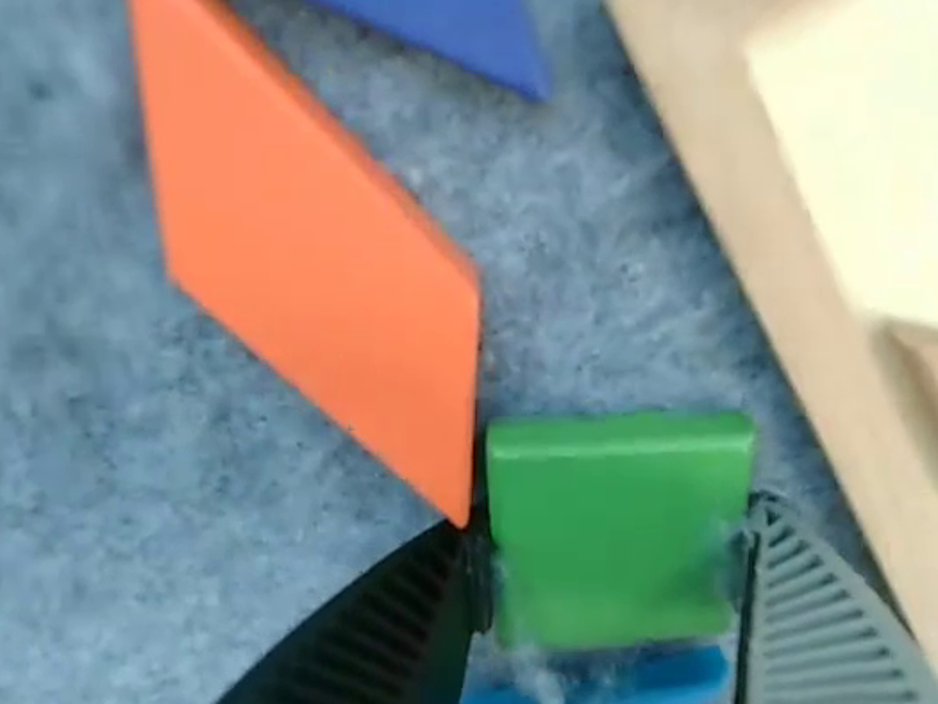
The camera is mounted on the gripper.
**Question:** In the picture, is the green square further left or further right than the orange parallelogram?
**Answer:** right

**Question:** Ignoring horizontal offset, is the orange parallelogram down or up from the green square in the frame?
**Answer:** up

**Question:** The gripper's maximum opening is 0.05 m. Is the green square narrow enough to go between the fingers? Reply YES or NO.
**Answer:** YES

